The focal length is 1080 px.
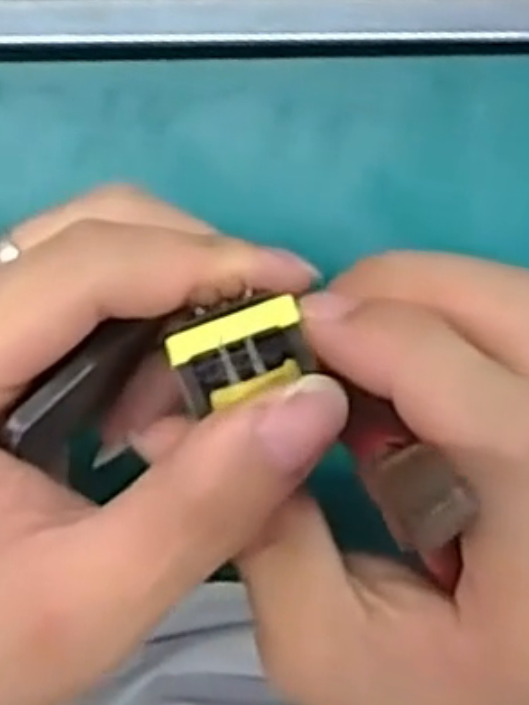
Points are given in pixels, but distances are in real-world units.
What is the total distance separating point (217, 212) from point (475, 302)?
0.353 ft

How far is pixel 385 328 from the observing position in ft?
0.62

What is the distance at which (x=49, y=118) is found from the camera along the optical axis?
11.20 inches

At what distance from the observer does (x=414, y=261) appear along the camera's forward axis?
0.20m

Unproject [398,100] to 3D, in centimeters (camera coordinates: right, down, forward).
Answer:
(3.6, -6.9, 29.1)

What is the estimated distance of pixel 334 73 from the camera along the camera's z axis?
11.30 inches

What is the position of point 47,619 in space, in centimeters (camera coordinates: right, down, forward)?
(-3.9, 4.7, 19.5)

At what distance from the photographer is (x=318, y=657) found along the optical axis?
0.22 m

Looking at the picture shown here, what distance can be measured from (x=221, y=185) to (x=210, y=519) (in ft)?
0.41

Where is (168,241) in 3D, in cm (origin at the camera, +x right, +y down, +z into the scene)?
(-1.8, -2.1, 19.7)

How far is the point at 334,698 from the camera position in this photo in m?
0.23

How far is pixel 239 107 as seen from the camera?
0.943ft

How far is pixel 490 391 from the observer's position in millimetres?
182

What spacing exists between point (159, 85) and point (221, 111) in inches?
0.71

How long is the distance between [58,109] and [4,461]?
0.12m

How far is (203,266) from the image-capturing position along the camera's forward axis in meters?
0.20
